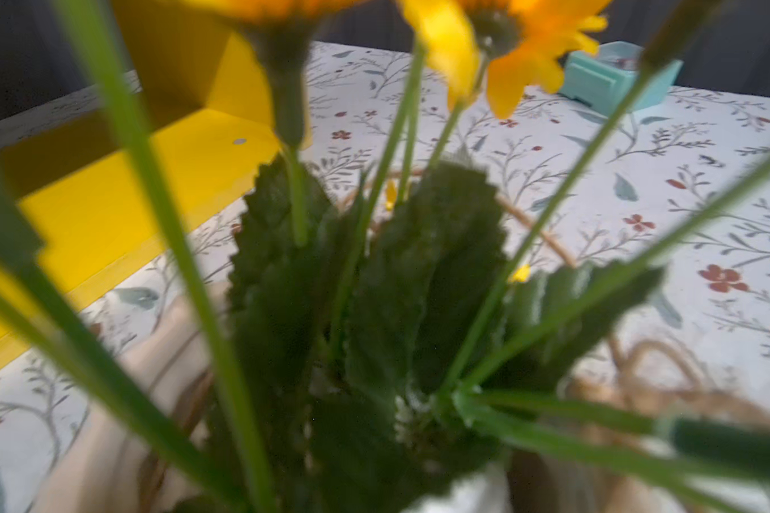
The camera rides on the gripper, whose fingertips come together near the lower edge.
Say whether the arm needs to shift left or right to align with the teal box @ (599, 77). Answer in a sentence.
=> Relative to the end effector, the teal box @ (599, 77) falls on the right.
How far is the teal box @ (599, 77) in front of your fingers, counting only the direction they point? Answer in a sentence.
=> Looking down the gripper's axis, the fingertips are behind the teal box @ (599, 77) by 11 inches.
